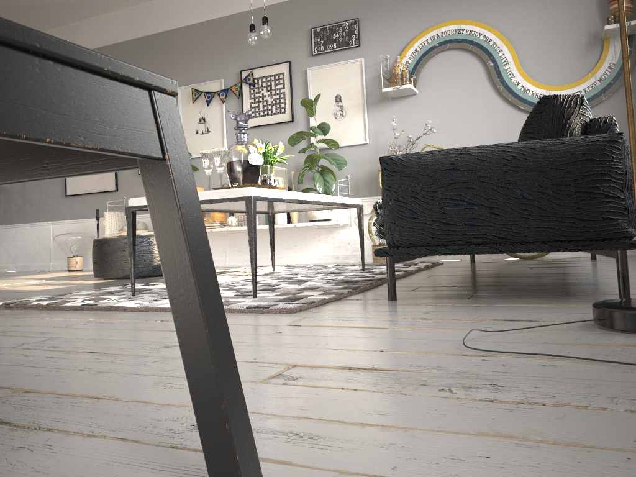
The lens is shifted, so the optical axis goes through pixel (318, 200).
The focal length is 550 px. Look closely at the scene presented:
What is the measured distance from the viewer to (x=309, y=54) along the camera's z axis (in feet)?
17.6

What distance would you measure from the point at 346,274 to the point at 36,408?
2.56 meters

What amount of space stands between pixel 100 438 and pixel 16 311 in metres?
2.00

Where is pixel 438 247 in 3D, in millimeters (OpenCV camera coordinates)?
(461, 178, 2097)

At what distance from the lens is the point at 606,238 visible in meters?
1.86

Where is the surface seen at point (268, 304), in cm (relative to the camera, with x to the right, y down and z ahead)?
(-19, 41, 215)

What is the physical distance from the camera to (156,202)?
1.83 feet

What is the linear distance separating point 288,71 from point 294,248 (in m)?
1.75

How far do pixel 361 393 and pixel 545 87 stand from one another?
4092mm

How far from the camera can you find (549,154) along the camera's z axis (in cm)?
193

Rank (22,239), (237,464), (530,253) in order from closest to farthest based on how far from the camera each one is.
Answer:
(237,464)
(530,253)
(22,239)

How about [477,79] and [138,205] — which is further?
[477,79]

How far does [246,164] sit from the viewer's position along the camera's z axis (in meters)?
2.59

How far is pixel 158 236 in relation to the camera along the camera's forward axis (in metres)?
0.56

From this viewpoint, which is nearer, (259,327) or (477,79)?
(259,327)

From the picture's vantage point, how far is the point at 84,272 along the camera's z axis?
568 cm

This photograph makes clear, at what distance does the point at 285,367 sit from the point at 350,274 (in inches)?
89.3

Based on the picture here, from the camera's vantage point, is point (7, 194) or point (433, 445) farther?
point (7, 194)

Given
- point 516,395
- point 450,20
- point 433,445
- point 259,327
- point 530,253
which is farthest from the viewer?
point 450,20

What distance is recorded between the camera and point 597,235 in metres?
1.87

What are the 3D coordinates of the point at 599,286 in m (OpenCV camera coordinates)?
(1.20, 0.36, 2.35)

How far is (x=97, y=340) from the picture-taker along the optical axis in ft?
5.37

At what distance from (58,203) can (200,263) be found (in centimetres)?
687
